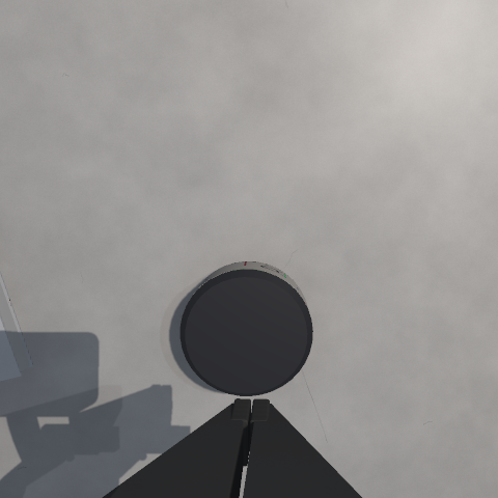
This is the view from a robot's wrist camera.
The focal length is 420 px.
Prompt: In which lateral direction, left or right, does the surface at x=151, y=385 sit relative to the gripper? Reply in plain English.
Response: Relative to the gripper, the surface at x=151, y=385 is on the left.

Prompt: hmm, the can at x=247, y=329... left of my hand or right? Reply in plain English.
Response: To center on the can at x=247, y=329, the arm must translate left.

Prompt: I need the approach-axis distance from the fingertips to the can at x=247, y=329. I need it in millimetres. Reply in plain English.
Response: Along where the gripper points, the separation between its tips and the can at x=247, y=329 is 116 mm.

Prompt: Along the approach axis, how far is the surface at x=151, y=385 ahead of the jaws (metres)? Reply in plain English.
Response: The remaining forward travel before the fingers are even with the surface at x=151, y=385 is 0.149 m.

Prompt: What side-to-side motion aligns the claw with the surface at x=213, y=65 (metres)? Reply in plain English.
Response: I need to move sideways to line up with the surface at x=213, y=65, and the move is 0.035 m left.

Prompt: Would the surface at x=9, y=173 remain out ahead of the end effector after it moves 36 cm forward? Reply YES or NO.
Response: NO.

